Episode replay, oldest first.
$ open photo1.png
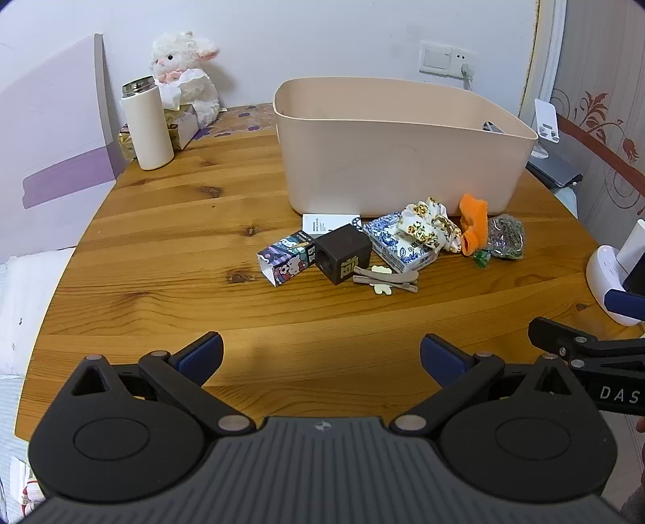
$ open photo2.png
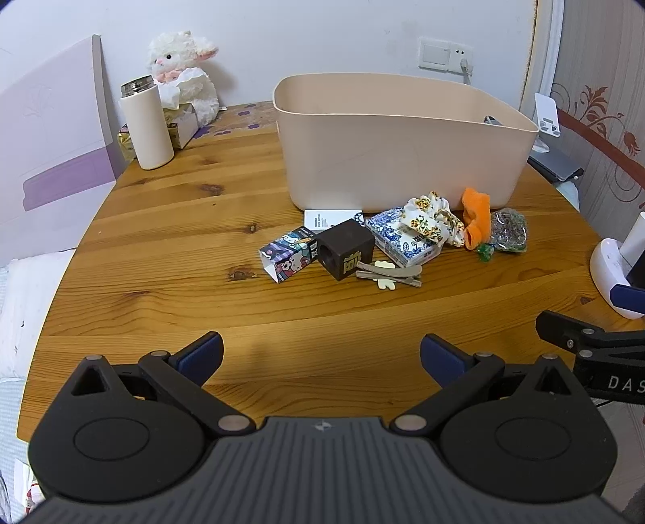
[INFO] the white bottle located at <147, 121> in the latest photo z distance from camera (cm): 36.8
